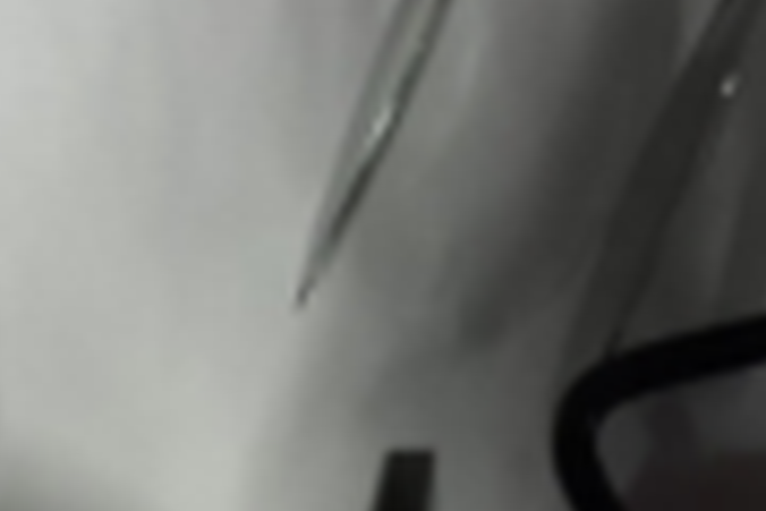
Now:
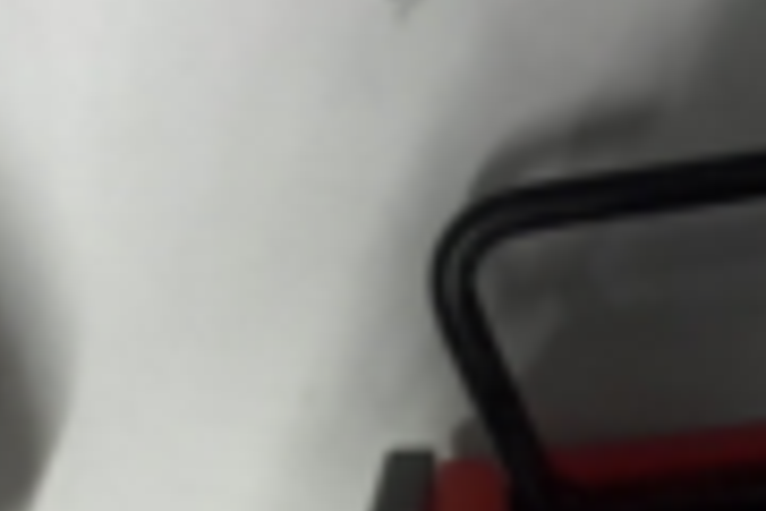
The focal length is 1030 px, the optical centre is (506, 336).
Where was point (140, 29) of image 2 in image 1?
[295, 440]
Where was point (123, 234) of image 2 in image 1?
out of view
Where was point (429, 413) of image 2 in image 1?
out of view
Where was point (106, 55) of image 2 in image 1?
[264, 465]
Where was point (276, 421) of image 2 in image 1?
out of view
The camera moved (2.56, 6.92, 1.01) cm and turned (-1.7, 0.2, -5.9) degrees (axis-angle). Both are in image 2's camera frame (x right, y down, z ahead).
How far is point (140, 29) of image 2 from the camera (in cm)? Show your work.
Match in image 1: (295, 440)
Lens distortion: small
Corrected for the turn = (295, 440) rotated by (1.7, -0.2, 5.9) degrees = (284, 387)
Shift in y = 387 − 29 = 358 px
Pixels from centre = 387 − 336 = 51 px
Depth = (focal length × move down − pixels from centre × move ahead) / shift = (1030 × 6.92 − 51 × 1.01) / 358 = (7127.6 − 51.51) / 358 = 7076.09 / 358 = 19.8 cm
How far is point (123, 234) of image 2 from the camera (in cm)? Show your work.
Match in image 1: out of view, so can't triangulate
Depth ≈ 20.9 cm
